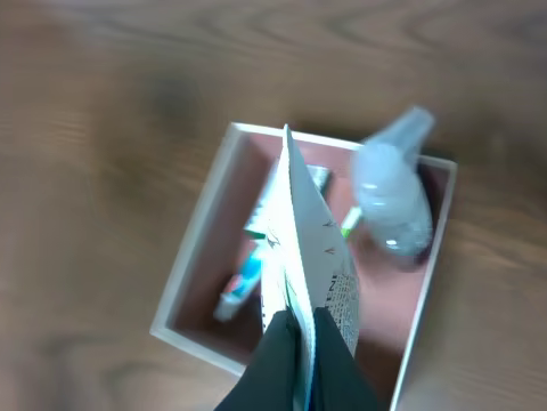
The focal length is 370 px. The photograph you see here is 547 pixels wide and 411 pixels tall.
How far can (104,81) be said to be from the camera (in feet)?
1.79

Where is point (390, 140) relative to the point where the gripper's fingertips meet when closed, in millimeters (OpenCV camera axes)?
(55, -69, 97)

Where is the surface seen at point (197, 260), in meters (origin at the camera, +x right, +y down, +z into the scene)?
(-0.063, 0.046, 0.317)

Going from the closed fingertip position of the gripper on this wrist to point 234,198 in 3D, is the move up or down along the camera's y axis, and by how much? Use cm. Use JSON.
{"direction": "up", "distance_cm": 4.1}

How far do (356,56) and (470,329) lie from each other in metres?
0.30

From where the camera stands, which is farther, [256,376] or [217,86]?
[217,86]

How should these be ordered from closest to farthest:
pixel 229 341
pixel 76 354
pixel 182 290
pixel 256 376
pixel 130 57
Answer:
pixel 256 376 < pixel 182 290 < pixel 229 341 < pixel 76 354 < pixel 130 57

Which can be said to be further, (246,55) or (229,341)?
(246,55)

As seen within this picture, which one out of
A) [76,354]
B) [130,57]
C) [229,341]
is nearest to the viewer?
[229,341]

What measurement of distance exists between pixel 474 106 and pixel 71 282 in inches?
19.40

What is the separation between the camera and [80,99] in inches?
21.79

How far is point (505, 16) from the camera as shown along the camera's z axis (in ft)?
1.19

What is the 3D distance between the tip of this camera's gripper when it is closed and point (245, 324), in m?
0.28

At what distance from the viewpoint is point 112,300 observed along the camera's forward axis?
1.418 feet

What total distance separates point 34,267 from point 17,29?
44.5 cm

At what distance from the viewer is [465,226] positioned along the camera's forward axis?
0.32 metres

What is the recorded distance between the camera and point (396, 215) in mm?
216

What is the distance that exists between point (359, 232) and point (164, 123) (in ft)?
0.94

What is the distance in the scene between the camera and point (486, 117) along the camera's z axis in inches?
13.48

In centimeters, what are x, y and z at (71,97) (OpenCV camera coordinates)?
(-29.5, -15.8, 56.2)

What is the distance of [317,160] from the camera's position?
1.138 ft

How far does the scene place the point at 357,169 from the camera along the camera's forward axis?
203 millimetres

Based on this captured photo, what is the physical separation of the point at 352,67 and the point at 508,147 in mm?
184

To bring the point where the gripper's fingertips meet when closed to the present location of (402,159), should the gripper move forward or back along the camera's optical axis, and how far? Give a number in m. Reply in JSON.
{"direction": "forward", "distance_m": 0.097}

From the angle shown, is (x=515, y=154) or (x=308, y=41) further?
(x=308, y=41)

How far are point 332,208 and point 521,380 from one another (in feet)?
0.70

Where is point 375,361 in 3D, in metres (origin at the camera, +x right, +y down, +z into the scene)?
(0.088, 0.134, 0.313)
